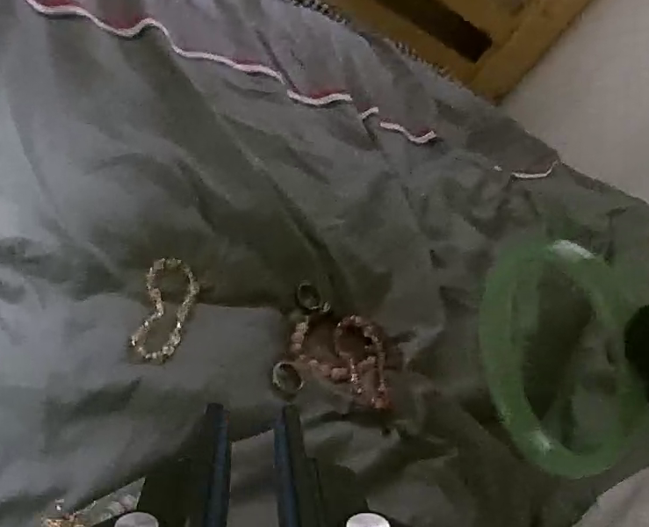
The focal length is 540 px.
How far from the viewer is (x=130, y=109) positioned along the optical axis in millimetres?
351

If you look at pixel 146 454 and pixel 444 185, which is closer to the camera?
pixel 146 454

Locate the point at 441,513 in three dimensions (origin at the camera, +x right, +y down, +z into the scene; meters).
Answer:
(0.074, 0.147, 0.295)

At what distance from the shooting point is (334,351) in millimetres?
359

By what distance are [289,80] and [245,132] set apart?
140mm

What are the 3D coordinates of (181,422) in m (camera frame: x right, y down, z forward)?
(-0.068, 0.076, 0.247)

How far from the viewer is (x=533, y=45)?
3.445 ft

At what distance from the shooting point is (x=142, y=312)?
11.21 inches

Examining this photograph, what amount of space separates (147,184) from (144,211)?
1.9 centimetres

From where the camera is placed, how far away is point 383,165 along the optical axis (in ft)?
1.611

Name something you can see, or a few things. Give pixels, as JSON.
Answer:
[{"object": "gold chain", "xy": [163, 310]}]

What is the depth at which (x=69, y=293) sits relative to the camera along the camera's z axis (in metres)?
0.263

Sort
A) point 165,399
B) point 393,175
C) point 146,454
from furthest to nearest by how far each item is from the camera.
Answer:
point 393,175 → point 165,399 → point 146,454

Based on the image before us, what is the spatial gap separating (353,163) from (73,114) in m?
0.239

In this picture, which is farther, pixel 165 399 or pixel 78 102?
pixel 78 102

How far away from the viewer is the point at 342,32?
2.195 ft

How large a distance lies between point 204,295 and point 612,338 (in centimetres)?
24.4

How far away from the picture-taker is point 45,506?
185mm
